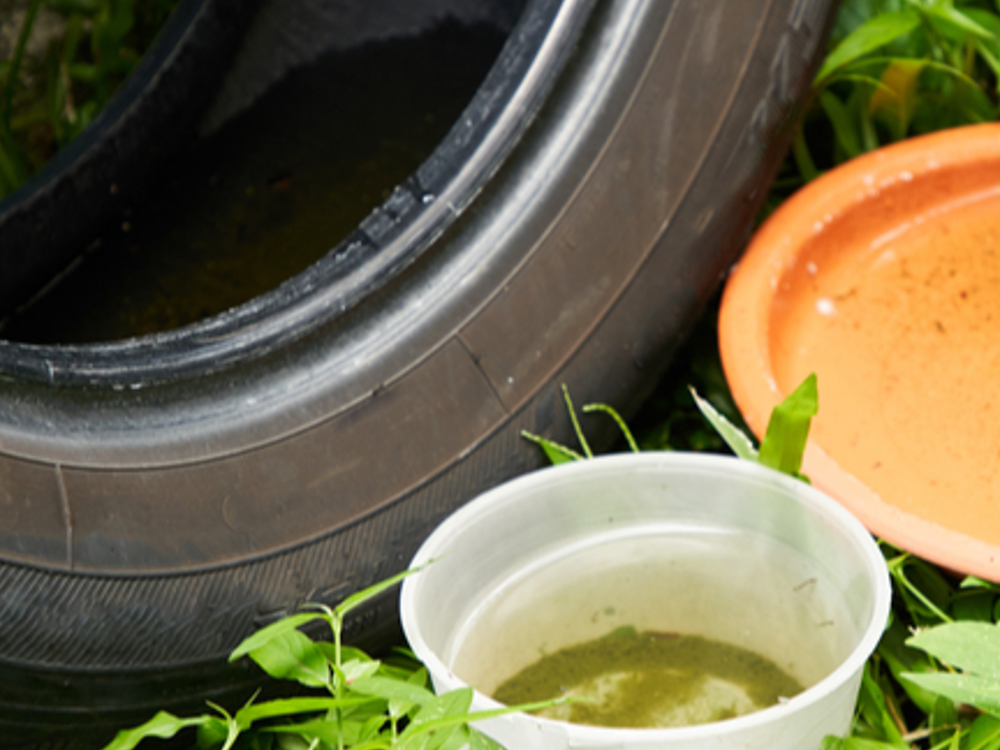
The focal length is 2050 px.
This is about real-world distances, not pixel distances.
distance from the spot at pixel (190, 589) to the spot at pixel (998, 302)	320mm
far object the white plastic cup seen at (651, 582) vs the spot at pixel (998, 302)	the spot at pixel (998, 302)
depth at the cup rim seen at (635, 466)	614mm
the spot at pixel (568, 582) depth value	620mm
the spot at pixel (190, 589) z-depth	572mm
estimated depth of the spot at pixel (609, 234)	643mm
